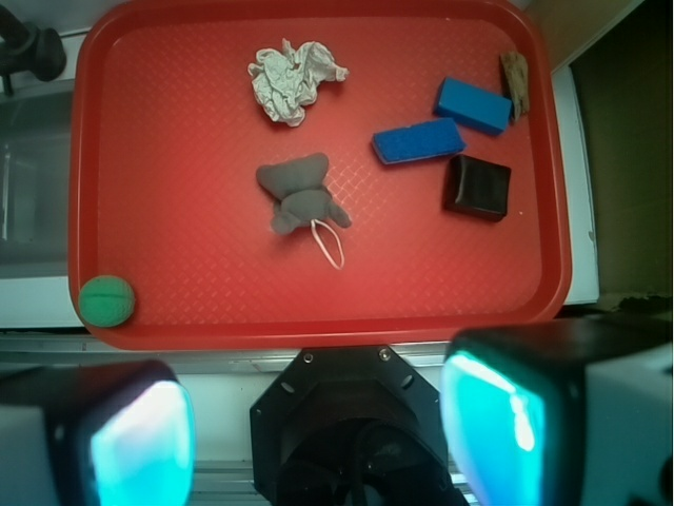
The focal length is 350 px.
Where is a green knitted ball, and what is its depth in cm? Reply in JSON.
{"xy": [106, 299], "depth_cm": 24.9}
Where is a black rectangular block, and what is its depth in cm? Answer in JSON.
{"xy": [476, 186], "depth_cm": 26.3}
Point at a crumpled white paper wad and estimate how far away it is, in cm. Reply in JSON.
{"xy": [292, 80], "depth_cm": 27.5}
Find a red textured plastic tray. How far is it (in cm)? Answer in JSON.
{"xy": [190, 212], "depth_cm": 27.6}
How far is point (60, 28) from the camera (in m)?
0.282
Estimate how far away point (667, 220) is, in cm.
22.9
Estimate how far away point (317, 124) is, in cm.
28.1
